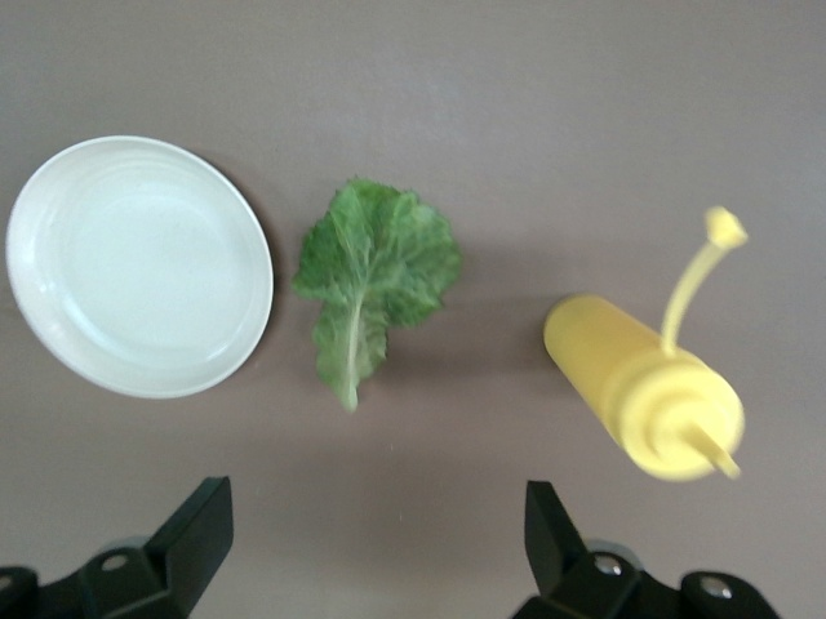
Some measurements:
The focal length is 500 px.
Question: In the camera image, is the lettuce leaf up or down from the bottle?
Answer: up

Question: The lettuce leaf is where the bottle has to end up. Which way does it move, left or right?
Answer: left

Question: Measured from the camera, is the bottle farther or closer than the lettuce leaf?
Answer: closer

